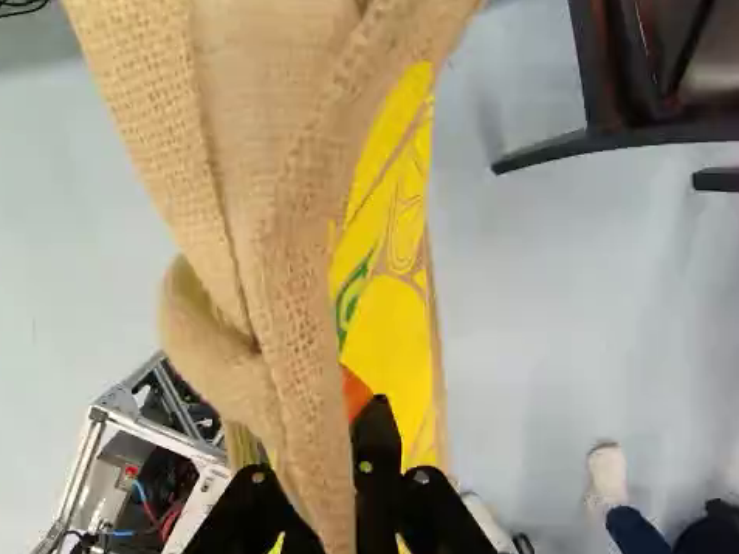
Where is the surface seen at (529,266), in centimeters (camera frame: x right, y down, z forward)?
(43.4, -2.2, 106.6)

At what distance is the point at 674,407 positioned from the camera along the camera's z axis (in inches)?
47.10

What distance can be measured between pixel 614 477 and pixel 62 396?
1769mm

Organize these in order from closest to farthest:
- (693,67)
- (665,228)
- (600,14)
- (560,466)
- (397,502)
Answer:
(397,502) → (693,67) → (600,14) → (665,228) → (560,466)

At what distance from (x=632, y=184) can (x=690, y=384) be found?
2.174ft

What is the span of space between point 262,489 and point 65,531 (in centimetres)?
70.9

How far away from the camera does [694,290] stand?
111.6cm

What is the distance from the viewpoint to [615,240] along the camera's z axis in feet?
3.506

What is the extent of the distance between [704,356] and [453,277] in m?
0.818

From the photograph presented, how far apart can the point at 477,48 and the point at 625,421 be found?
116.4 centimetres

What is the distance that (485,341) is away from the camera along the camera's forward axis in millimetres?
1104

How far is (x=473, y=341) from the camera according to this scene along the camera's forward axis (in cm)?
110.1

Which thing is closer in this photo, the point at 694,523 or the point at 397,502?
the point at 397,502

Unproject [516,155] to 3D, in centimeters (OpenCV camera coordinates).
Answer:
(32.9, -26.9, 90.4)

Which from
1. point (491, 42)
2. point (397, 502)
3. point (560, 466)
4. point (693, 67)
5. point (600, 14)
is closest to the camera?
point (397, 502)

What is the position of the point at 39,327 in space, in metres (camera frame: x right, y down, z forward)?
(-0.973, 0.145, 0.996)

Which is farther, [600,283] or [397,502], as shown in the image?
[600,283]

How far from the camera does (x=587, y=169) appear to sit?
3.355ft

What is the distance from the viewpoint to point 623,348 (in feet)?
3.739

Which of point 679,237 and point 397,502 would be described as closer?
point 397,502

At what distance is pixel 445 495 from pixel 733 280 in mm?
1421

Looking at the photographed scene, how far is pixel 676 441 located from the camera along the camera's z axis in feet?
4.017

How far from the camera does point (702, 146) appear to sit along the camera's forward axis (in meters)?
1.033
